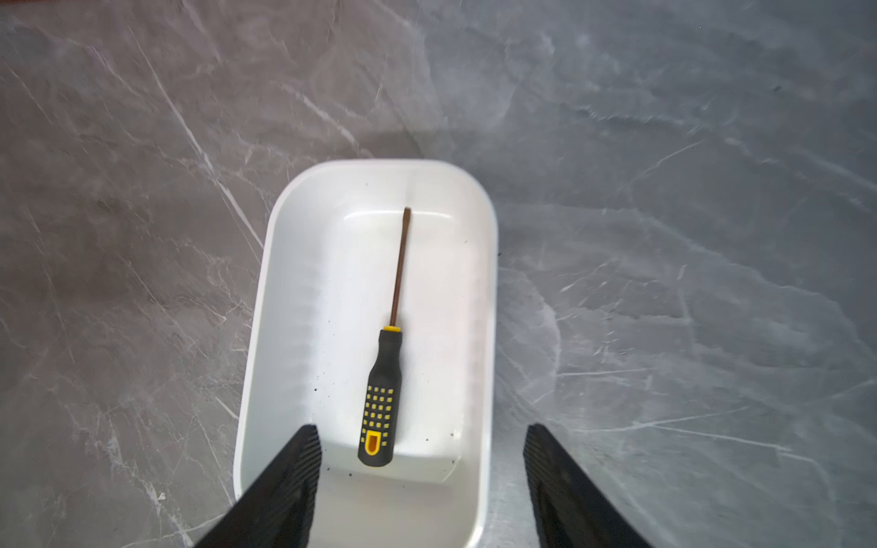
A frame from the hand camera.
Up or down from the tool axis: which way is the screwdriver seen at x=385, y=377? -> down
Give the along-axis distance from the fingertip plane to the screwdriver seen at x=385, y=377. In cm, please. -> 11
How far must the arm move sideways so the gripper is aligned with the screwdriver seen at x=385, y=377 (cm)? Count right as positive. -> -3
